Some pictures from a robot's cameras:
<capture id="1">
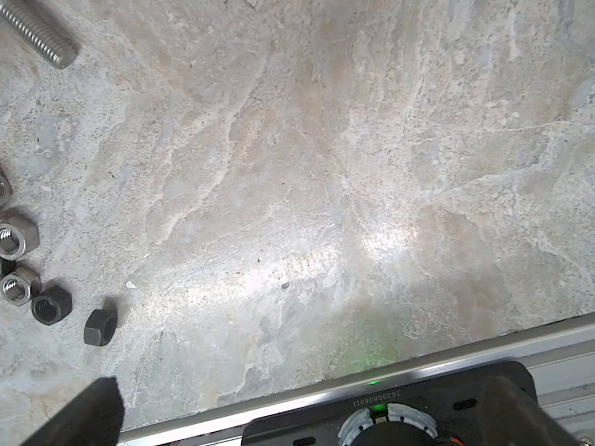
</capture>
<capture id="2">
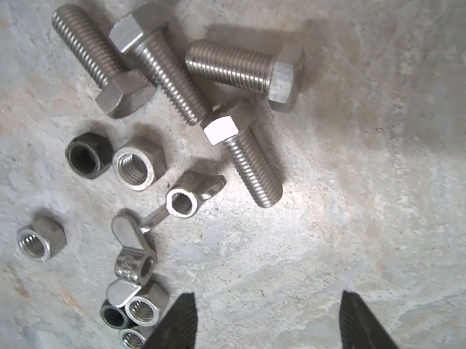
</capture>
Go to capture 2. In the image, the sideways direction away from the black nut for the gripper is right.
